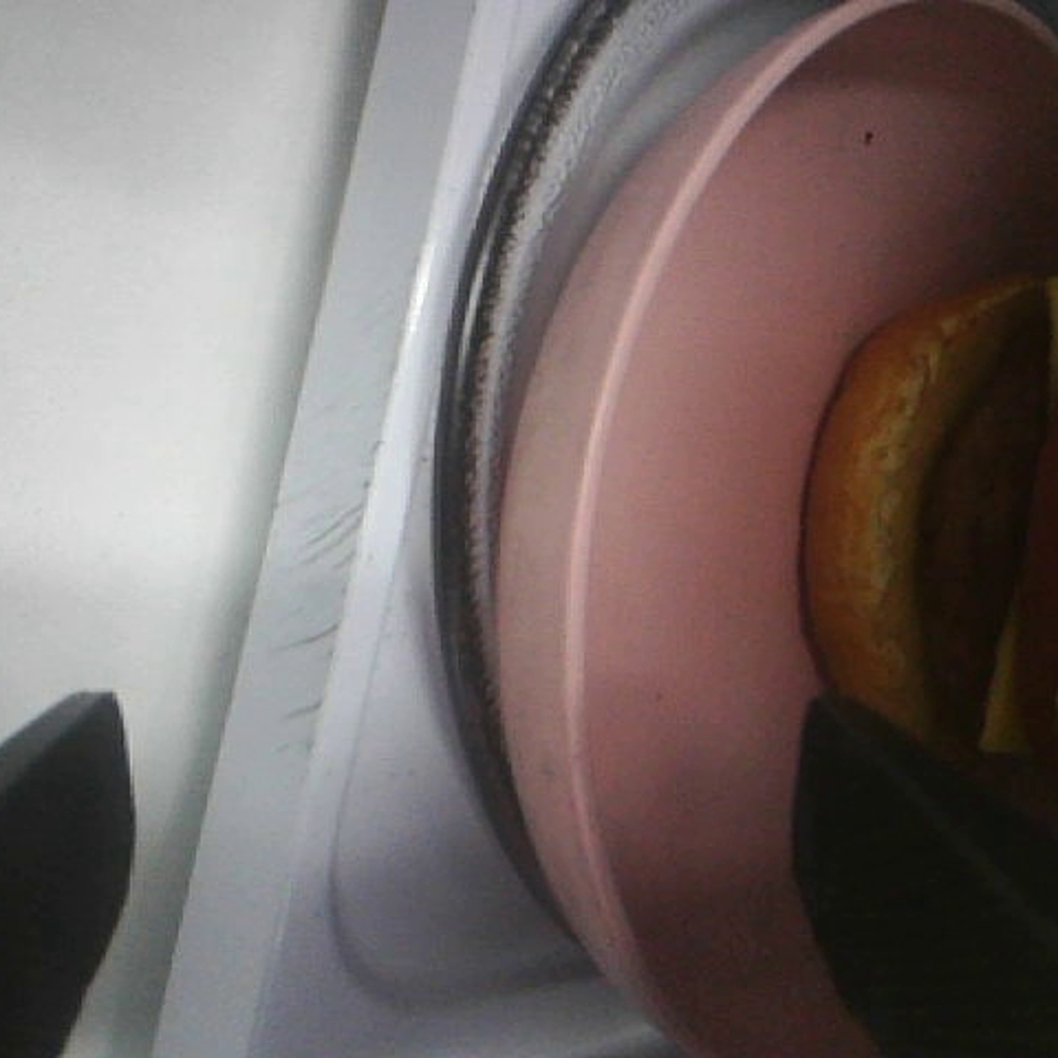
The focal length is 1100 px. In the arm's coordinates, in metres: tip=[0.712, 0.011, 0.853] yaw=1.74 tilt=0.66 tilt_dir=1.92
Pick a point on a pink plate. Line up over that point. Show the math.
Pink plate: pixel (909, 153)
Where the gripper would land: (108, 544)
Gap right in the image ≈ 0.156 m
Gap up in the image ≈ 0.071 m
Image right, in the arm's axes = (cos(yaw), sin(yaw)) = (cos(1.74), sin(1.74)) = (-0.168, 0.986)
Image up, in the arm's axes = (-sin(yaw), cos(yaw)) = (-0.986, -0.168)
Move = gap right × image right + gap up × image up = 0.156 × (-0.168, 0.986) + 0.071 × (-0.986, -0.168) = (-0.096, 0.142) m
Goal = tip + move = (0.712, 0.011) + (-0.096, 0.142) = (0.616, 0.153) m
Length of the move = √((-0.096)² + 0.142²) = 0.171 m
Lined up before the move (within 0.02 m)? 0.171 ≥ 0.02, so no
